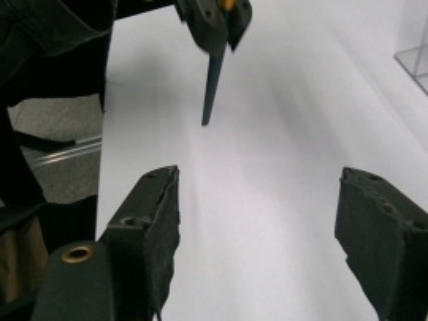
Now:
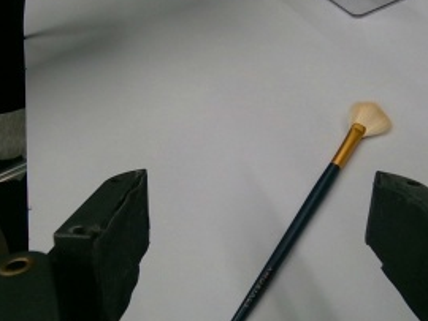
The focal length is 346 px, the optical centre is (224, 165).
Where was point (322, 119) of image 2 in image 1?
hidden
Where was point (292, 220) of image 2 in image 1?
out of view
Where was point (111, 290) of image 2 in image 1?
on the gripper
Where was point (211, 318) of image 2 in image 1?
out of view
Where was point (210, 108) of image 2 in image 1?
[290, 216]
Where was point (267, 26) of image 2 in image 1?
[362, 122]
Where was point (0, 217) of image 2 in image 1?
[53, 243]
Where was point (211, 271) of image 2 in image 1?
out of view
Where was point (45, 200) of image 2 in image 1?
hidden
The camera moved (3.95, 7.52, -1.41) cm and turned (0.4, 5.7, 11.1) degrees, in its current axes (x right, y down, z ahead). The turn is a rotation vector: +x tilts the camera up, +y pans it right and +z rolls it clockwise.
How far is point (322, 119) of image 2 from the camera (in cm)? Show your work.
Same point in image 1: hidden, so can't triangulate
Estimated depth ≈ 23.0 cm
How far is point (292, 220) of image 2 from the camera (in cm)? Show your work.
Same point in image 1: out of view, so can't triangulate
Estimated depth ≈ 18.7 cm
